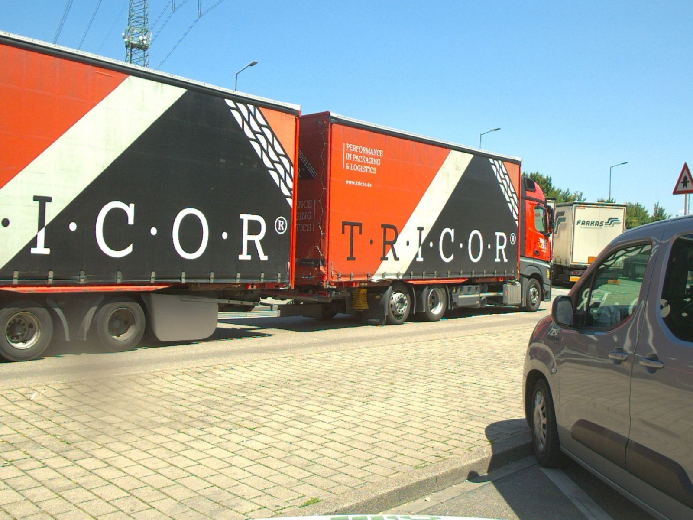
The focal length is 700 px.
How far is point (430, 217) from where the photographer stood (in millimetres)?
15737

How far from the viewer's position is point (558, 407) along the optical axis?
5039mm

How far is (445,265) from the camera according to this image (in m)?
16.4

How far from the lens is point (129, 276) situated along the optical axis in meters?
10.1

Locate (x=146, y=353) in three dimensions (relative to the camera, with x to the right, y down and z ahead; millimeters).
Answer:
(-2880, 1286, 10059)

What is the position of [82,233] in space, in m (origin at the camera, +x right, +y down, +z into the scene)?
(-3.61, -0.34, 9.54)

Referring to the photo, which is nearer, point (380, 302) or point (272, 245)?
point (272, 245)

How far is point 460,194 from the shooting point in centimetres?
1666

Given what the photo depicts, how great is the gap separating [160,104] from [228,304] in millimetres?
3295

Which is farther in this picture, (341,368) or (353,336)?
(353,336)

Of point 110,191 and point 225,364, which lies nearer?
point 225,364

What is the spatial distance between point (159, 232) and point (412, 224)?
6.38 meters

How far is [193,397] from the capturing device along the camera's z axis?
6.63 meters

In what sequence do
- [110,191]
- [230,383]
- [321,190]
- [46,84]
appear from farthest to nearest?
[321,190], [110,191], [46,84], [230,383]

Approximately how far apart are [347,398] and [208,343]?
4.99 m

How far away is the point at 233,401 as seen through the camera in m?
6.55

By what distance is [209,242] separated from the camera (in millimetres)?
11324

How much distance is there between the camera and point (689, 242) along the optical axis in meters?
3.48

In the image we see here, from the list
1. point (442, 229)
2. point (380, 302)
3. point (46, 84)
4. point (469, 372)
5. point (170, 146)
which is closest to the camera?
point (469, 372)

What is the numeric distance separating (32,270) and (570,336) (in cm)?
707

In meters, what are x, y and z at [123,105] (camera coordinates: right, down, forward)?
(-3.19, -2.10, 9.99)

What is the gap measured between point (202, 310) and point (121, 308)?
6.95ft

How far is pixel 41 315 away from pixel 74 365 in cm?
155
